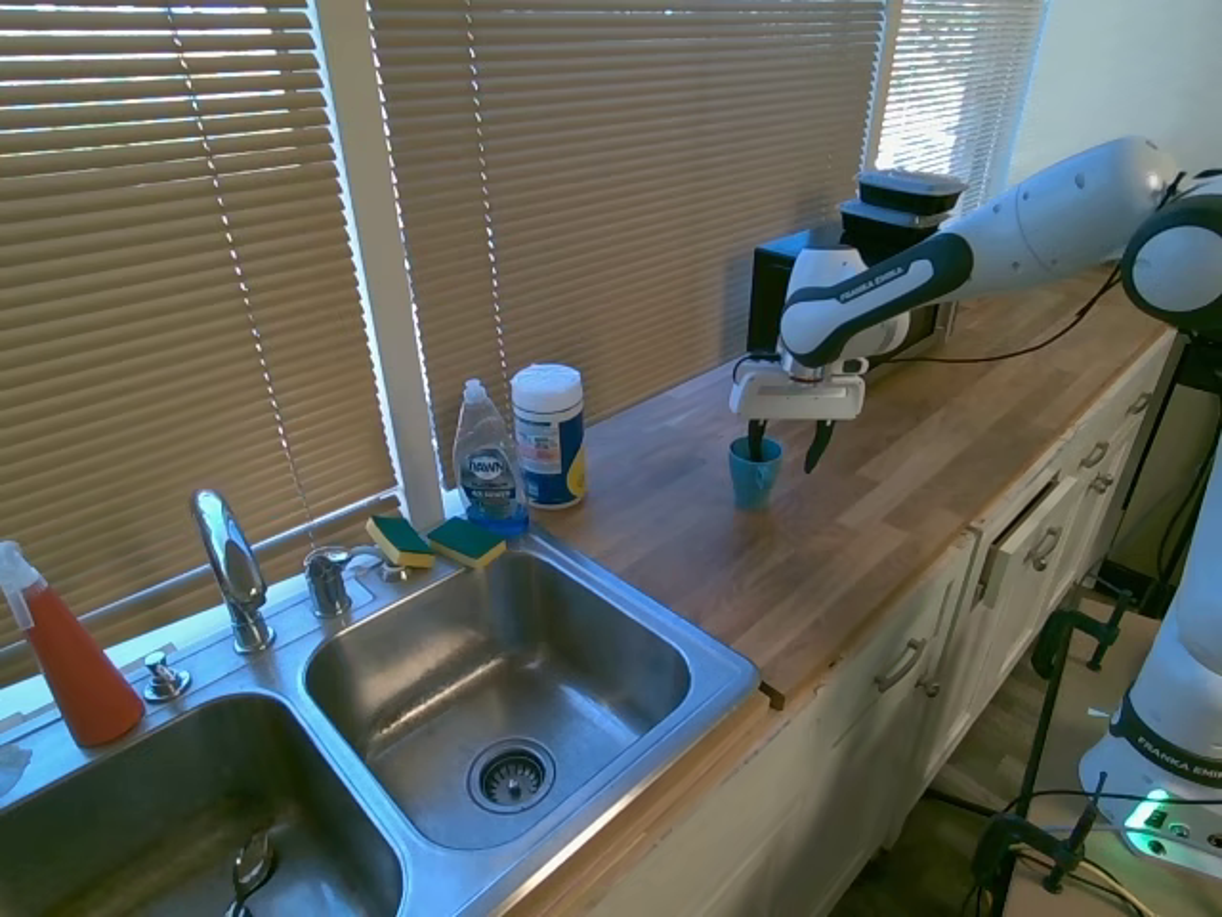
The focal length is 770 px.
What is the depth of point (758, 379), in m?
1.093
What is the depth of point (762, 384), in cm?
110.1
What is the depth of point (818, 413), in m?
1.134
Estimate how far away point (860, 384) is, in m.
1.114
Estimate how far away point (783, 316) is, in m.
0.951
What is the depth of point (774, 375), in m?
1.094
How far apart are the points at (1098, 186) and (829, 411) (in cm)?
49.2
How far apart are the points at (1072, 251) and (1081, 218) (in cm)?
3.4
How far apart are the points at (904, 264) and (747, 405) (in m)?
0.337
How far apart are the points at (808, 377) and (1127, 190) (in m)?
0.465
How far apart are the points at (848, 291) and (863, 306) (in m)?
0.026
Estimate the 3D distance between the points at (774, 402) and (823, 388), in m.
0.076
